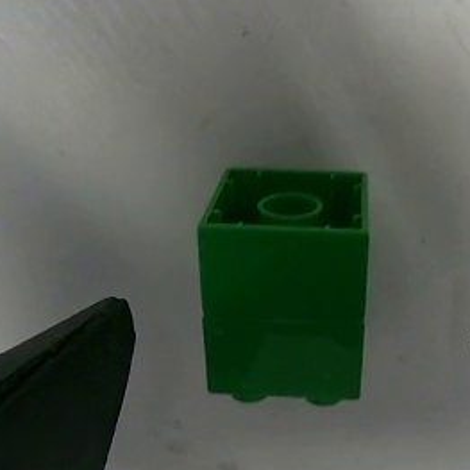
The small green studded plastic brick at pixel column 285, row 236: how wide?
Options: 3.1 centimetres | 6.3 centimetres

3.1 centimetres

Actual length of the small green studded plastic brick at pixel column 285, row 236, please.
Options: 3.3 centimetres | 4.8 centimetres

4.8 centimetres

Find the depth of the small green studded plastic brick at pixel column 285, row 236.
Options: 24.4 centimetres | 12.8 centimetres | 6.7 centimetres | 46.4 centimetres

12.8 centimetres

